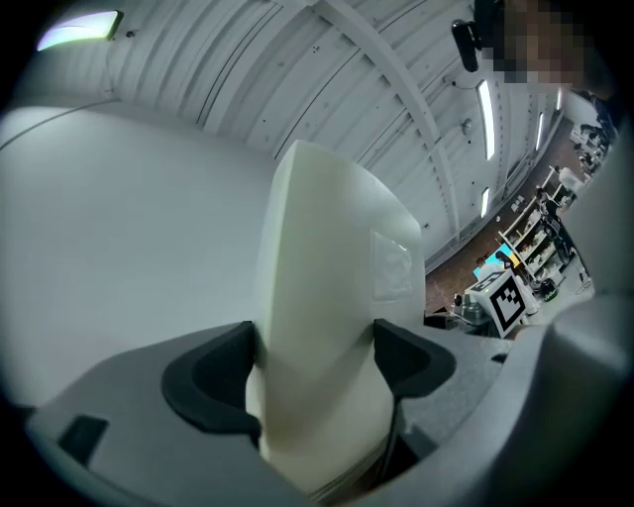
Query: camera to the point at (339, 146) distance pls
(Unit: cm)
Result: 124
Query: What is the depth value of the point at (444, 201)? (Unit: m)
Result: 2.29
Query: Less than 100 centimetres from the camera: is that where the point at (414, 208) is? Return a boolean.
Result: False
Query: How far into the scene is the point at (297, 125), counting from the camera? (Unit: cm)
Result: 101
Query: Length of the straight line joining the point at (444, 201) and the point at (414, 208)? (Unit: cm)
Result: 83
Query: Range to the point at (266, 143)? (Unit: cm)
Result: 106
